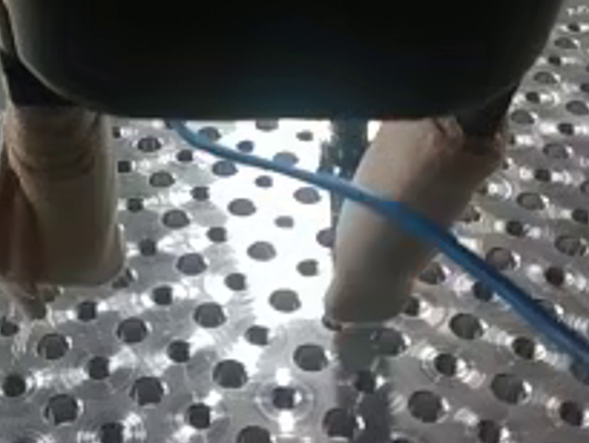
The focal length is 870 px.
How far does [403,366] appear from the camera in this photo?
0.21 metres

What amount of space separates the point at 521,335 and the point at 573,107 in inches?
4.42

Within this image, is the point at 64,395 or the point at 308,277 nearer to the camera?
the point at 64,395

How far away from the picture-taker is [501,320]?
22.4 cm

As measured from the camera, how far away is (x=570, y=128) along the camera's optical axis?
29.5 cm

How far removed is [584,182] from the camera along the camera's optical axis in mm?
271

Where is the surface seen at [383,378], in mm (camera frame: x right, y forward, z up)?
(20, 208, -36)

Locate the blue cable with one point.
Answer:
(524, 303)

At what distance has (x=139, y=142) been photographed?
0.919ft

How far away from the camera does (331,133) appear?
0.901ft

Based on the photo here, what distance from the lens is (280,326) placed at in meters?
0.22

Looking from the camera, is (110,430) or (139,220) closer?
(110,430)

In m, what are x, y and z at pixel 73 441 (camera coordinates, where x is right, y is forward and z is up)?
(-0.049, 0.190, -0.049)

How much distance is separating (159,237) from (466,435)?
0.10 m

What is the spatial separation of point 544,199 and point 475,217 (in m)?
0.02

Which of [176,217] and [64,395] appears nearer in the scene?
[64,395]

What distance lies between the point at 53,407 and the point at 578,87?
0.21 metres

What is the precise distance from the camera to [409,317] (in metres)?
0.22
